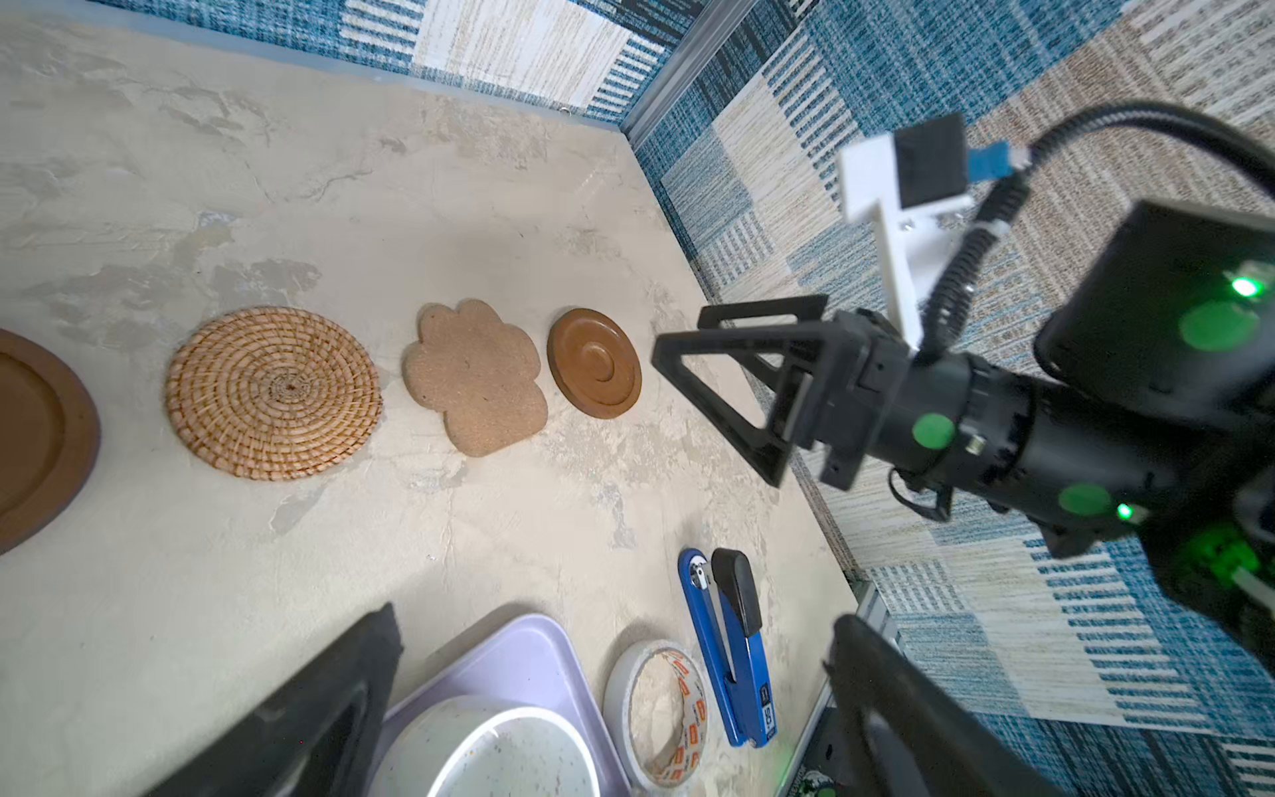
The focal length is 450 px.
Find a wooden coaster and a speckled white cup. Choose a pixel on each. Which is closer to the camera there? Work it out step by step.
Wooden coaster: pixel (471, 369), depth: about 36.0 cm
Speckled white cup: pixel (498, 759), depth: about 26.6 cm
Comparison: 26.6 < 36.0
Closer to the camera: speckled white cup
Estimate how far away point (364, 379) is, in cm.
30.8
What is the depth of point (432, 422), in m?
0.33
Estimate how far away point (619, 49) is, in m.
0.58
